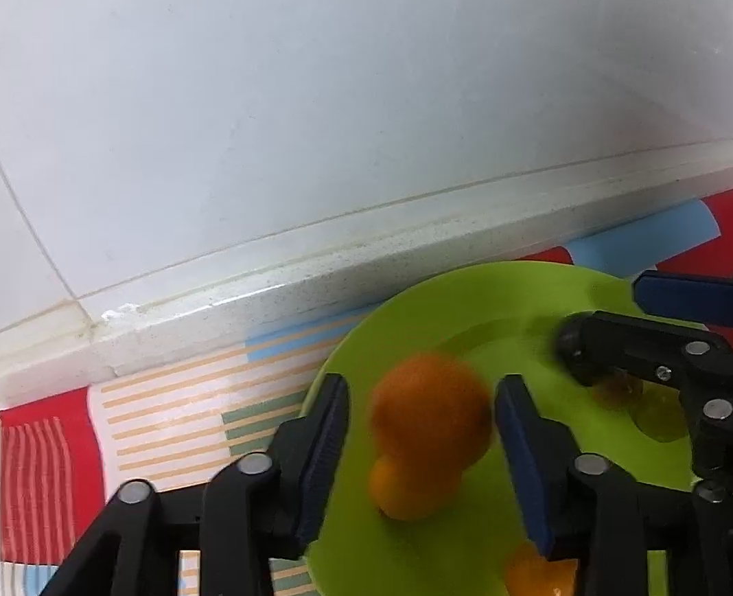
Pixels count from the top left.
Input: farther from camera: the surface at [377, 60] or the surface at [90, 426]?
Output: surface at [90, 426]
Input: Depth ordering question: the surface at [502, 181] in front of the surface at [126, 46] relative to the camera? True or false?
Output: false
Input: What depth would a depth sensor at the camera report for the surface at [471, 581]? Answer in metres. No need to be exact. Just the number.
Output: 0.13
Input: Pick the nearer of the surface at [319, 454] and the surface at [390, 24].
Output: surface at [319, 454]
